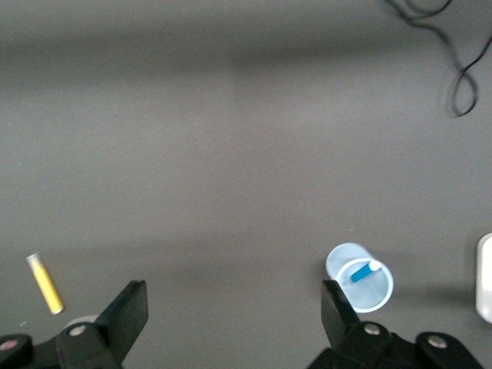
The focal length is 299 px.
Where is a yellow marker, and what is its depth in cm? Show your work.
Pixel: (46, 284)
Edge pixels: (31, 255), (59, 312)
Size in pixels = √((59 − 31)² + (312 − 255)²) = 64 px
Physical size ≈ 13.2 cm
Depth = focal length × physical size / size in pixels = 299 × 13.2 / 64 = 61.7 cm
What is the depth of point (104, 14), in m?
0.536
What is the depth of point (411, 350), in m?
0.099
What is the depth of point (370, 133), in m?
0.528
